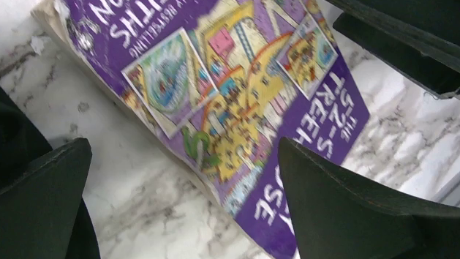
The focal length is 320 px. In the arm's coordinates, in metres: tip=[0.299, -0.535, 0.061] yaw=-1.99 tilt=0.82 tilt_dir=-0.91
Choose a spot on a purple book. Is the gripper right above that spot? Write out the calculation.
Purple book: pixel (214, 71)
Going straight down, the gripper lands at: (178, 141)
Offset right in the image ~ 0.024 m
Offset up in the image ~ 0.033 m
Image right, in the arm's axes = (cos(yaw), sin(yaw)) = (cos(-1.99), sin(-1.99)) = (-0.407, -0.913)
Image up, in the arm's axes = (-sin(yaw), cos(yaw)) = (0.913, -0.407)
Move = offset right * image right + offset up * image up = 0.024 * (-0.407, -0.913) + 0.033 * (0.913, -0.407) = (0.020, -0.035) m
Goal = tip + move = (0.299, -0.535) + (0.020, -0.035) = (0.319, -0.570) m
Distance to move = sqrt(0.020**2 + (-0.035)**2) = 0.040 m
Lined up (within 0.02 m)? 0.040 >= 0.02, so no
